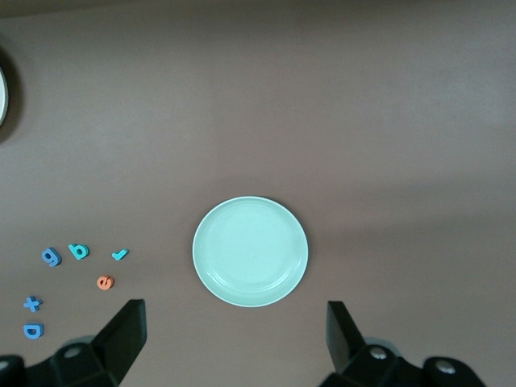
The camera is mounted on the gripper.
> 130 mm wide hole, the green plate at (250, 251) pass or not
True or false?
false
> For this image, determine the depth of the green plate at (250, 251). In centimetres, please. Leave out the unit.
55.7
